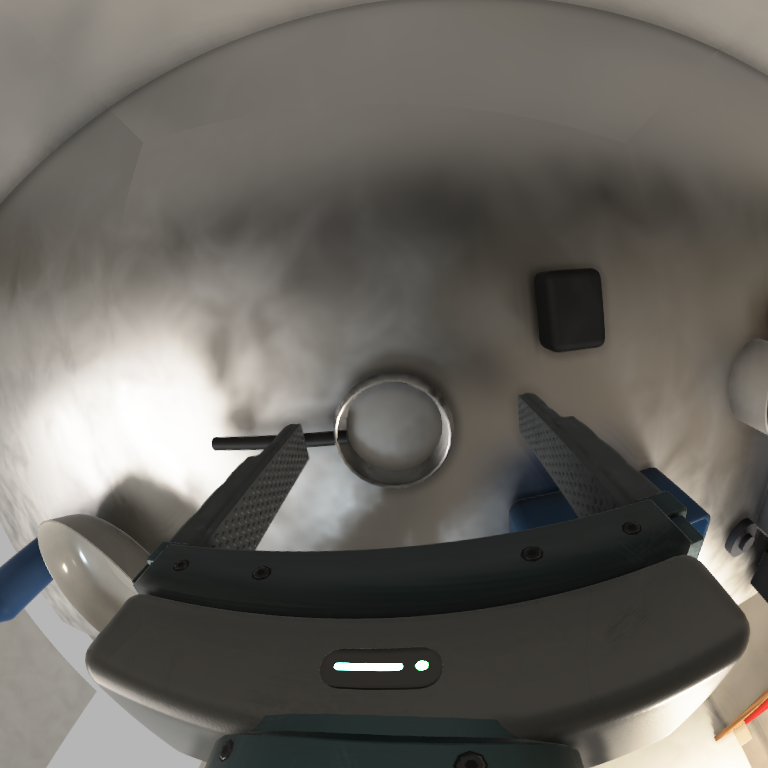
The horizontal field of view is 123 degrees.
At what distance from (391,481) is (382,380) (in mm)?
75

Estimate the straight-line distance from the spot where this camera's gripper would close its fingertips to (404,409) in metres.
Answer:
0.03

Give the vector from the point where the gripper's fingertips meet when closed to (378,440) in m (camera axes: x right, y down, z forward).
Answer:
(-0.019, 0.013, 0.038)

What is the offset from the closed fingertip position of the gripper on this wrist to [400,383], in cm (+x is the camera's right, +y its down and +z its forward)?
(-0.5, -2.7, 2.7)

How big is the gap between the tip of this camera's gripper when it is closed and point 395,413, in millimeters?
34

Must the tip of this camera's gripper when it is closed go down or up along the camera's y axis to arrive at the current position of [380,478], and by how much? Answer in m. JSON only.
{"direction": "down", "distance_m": 0.040}

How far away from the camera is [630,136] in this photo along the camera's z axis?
0.569 ft

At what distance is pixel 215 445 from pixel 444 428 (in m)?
0.16

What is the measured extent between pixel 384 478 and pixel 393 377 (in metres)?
0.07

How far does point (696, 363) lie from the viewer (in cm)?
21.1

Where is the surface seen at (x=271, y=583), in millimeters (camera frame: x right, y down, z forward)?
(-24, 43, 66)

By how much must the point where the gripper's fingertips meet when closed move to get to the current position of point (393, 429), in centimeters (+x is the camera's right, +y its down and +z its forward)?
(-0.9, 0.5, 3.5)

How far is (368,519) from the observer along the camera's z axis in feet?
0.87

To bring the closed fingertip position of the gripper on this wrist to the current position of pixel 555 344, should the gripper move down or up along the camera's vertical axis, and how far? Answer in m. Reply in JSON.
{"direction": "up", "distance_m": 0.050}

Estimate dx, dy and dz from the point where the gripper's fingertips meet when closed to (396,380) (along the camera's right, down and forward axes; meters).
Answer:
(-0.008, -0.028, 0.008)

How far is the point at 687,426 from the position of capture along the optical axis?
0.737 ft

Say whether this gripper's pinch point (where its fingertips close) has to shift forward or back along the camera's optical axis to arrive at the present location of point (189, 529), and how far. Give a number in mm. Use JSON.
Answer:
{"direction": "back", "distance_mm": 100}

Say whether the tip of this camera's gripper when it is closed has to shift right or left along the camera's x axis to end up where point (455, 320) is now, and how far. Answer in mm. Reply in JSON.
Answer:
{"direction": "right", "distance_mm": 30}

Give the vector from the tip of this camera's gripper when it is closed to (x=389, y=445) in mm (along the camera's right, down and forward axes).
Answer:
(-12, 16, 38)

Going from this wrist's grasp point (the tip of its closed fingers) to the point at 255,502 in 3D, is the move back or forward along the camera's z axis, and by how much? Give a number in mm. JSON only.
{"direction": "back", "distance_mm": 67}
